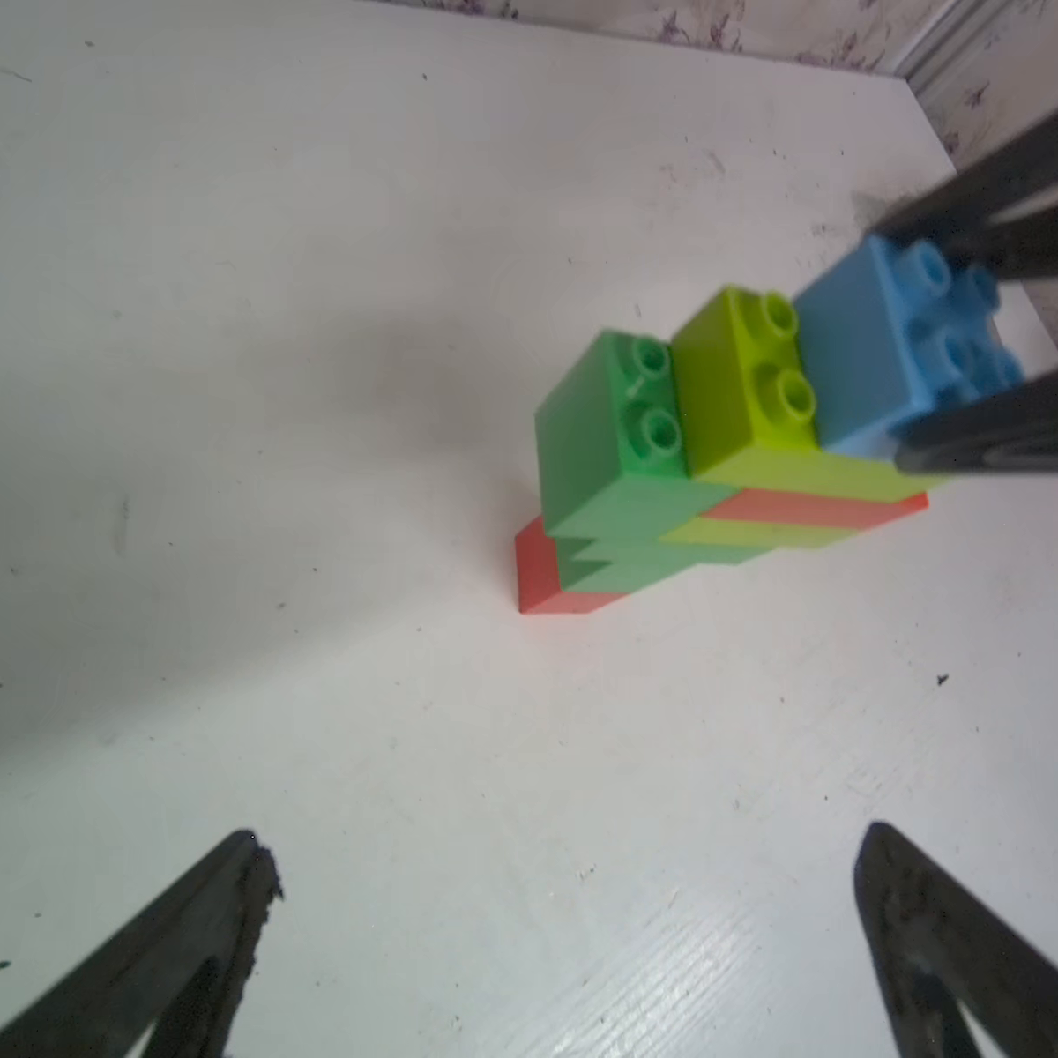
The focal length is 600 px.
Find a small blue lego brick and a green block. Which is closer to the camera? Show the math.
Small blue lego brick: pixel (901, 354), depth ≈ 10.5 cm
Green block: pixel (618, 490), depth ≈ 12.7 cm
Comparison: 10.5 < 12.7
Answer: small blue lego brick
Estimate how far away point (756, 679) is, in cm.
28.6
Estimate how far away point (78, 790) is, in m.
0.168
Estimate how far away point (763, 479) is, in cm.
12.6
